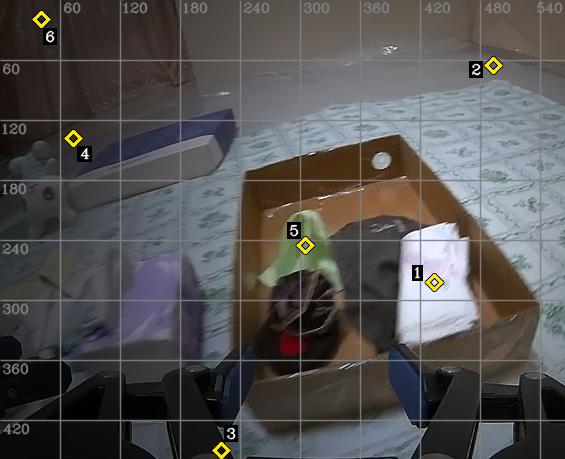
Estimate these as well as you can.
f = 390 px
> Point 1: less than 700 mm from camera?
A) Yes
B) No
A)
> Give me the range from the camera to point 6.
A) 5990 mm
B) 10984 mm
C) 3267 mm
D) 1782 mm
D)
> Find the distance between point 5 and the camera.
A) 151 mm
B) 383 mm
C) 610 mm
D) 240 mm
B)
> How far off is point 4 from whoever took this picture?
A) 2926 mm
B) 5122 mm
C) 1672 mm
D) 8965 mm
C)
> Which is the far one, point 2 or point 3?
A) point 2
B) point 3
A)
